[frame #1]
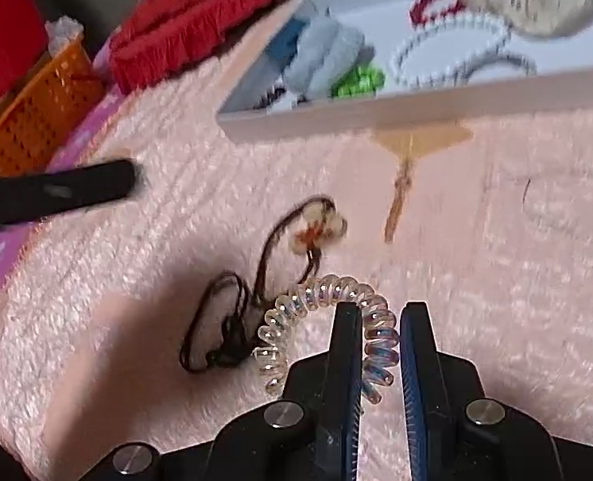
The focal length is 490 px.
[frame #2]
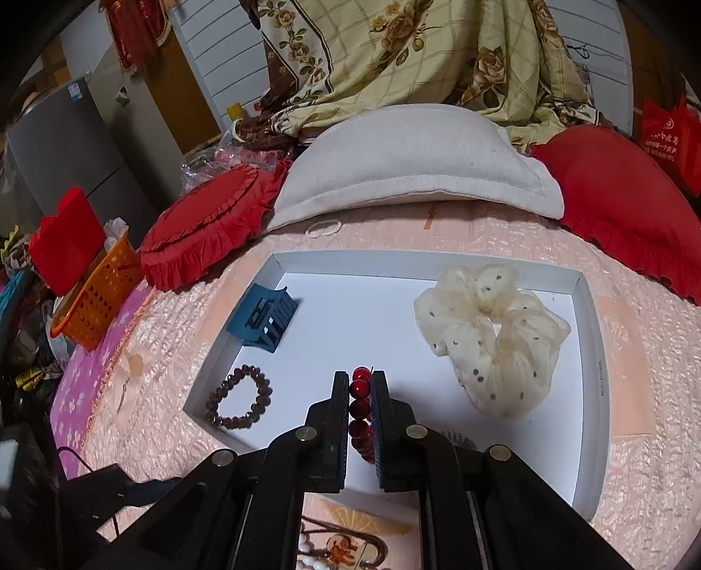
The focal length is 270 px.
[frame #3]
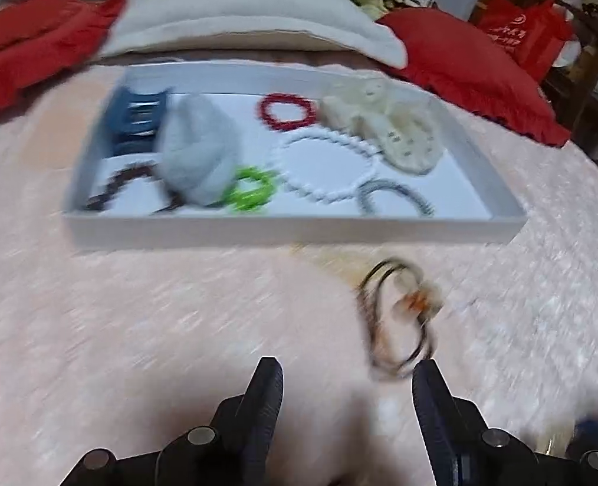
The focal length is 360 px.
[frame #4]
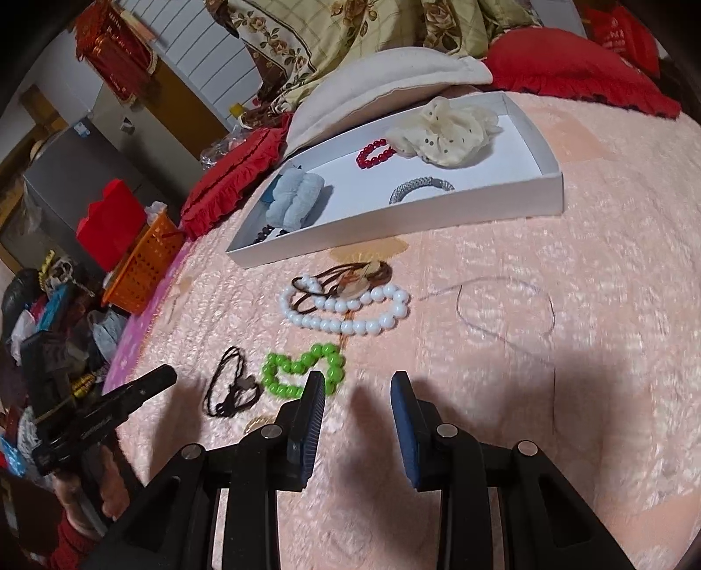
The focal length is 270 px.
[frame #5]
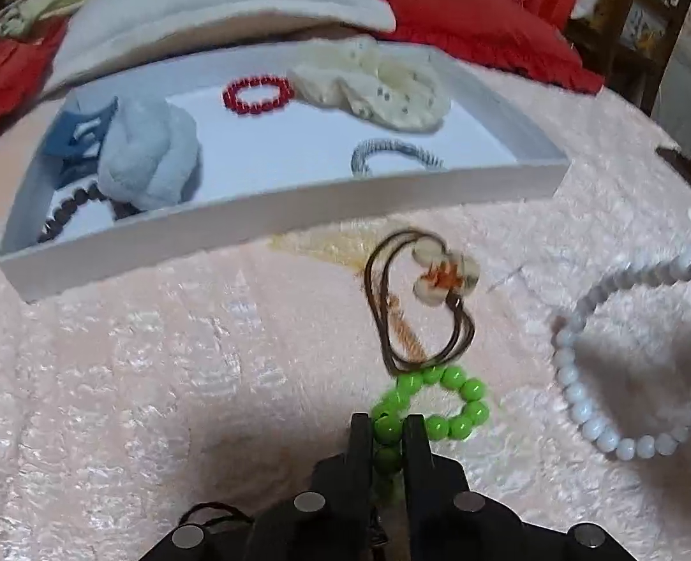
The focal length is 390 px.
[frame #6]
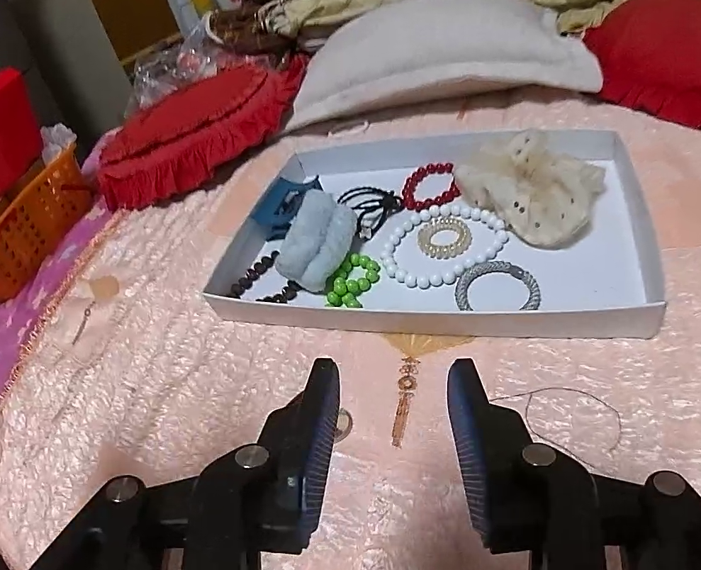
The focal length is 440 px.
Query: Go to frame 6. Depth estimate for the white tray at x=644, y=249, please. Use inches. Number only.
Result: 10.2
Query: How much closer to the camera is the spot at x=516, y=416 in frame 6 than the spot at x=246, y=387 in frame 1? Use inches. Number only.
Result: 6.3
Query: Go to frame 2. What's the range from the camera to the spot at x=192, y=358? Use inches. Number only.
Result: 11.2
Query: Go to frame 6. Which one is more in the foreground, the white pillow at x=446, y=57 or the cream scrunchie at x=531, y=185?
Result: cream scrunchie
